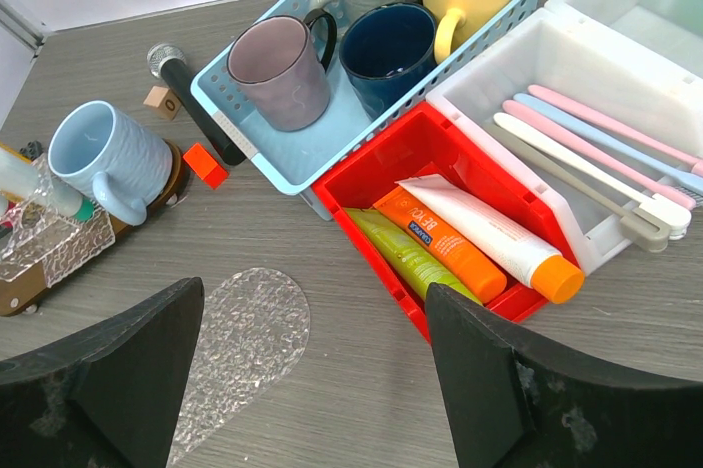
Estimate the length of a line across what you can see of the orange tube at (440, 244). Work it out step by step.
True size ≈ 2.6 cm
Opposite edges: (432, 254), (454, 229)
Size in pixels = √((454 - 432)² + (254 - 229)²) = 33 px
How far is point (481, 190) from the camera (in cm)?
34.9
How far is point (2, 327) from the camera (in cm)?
54.0
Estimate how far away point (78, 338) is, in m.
0.09
